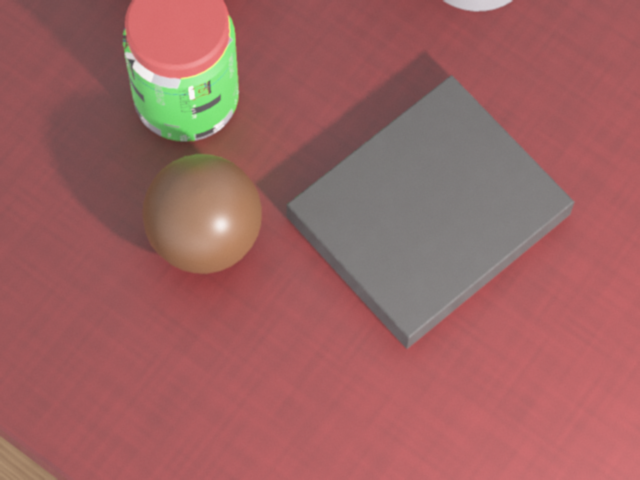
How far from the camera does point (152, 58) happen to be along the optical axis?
3.415ft

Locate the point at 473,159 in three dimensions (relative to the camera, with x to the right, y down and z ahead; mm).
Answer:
(88, -46, 1105)

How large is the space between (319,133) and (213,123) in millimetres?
65

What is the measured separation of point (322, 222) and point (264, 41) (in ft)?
0.431

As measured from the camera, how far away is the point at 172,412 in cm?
107.1

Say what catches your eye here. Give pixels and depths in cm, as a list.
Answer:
- box (429,210): 109.3 cm
- ball (202,213): 104.4 cm

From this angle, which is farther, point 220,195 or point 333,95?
point 333,95

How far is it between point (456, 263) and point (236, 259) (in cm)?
12.4

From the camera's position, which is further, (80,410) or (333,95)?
(333,95)

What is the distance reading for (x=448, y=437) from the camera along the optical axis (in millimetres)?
1068

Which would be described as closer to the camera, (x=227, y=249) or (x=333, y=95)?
(x=227, y=249)

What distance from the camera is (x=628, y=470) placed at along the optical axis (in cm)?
106.2

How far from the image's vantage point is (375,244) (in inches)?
42.74

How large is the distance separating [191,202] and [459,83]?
18.4 centimetres

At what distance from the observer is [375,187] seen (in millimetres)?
1098

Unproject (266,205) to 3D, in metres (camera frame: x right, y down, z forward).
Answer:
(-0.031, -0.020, 1.116)

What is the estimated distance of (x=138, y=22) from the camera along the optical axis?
1048 mm

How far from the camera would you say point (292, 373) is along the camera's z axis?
1080 mm
